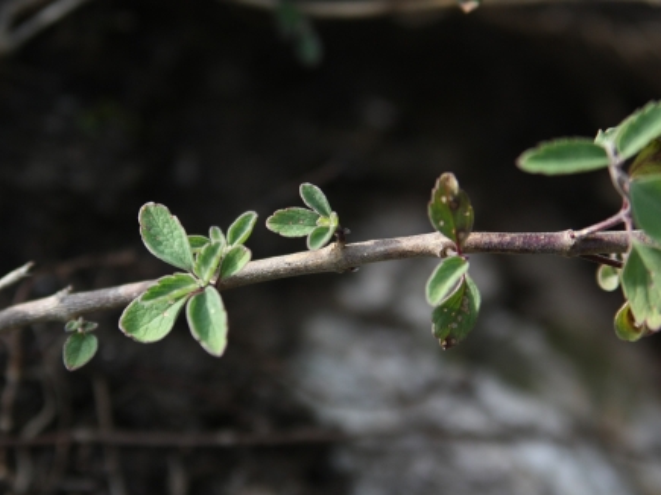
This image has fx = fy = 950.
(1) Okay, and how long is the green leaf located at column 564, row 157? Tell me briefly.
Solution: Probably 17 mm.
